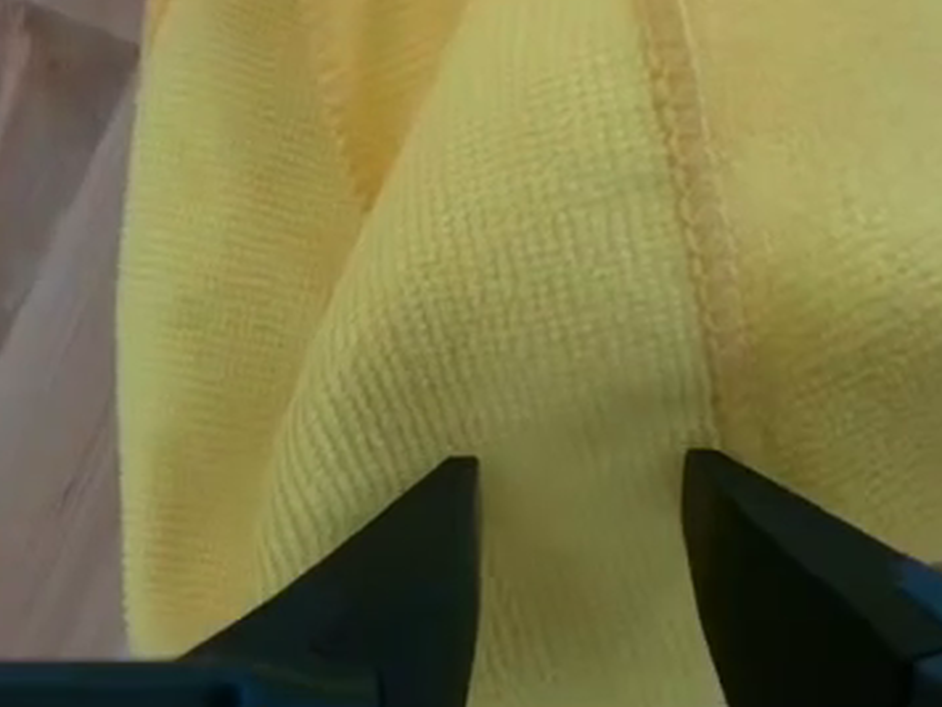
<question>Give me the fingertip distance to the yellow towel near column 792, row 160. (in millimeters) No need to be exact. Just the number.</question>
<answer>49</answer>
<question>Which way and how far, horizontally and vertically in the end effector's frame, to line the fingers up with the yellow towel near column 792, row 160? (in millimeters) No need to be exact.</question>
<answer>right 26, then up 40</answer>
